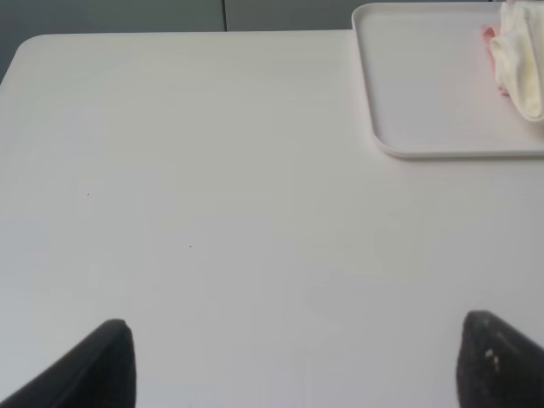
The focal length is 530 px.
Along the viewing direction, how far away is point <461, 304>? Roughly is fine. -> 414 millimeters
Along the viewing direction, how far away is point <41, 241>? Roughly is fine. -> 447 millimeters
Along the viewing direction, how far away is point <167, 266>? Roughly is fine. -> 433 millimeters
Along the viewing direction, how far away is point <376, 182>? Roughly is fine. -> 498 millimeters
